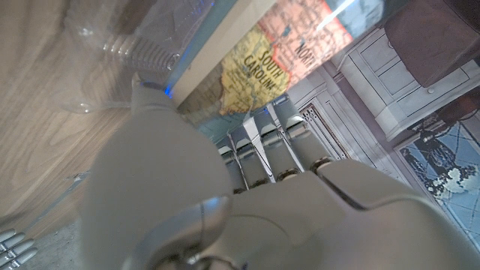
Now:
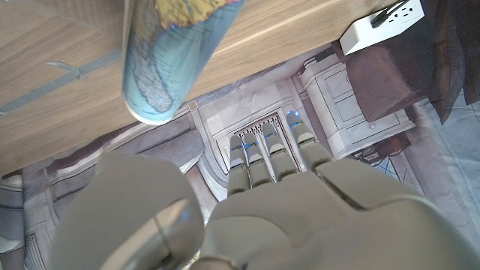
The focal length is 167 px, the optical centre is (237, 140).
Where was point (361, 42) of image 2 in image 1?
out of view
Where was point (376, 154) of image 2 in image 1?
[442, 122]
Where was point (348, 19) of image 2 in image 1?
out of view
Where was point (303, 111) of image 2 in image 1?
[341, 94]
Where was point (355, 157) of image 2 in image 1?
[414, 130]
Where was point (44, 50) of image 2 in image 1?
[114, 124]
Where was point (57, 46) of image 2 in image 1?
[122, 118]
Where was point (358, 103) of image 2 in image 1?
[408, 69]
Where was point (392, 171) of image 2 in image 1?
[467, 137]
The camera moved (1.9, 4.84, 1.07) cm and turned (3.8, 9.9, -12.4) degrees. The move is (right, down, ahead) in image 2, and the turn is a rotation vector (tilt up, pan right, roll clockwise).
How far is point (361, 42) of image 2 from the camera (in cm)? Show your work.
In image 1: out of view, so can't triangulate
Estimated depth ≈ 39.4 cm
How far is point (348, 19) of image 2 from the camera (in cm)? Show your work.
In image 1: out of view, so can't triangulate
Estimated depth ≈ 36.5 cm
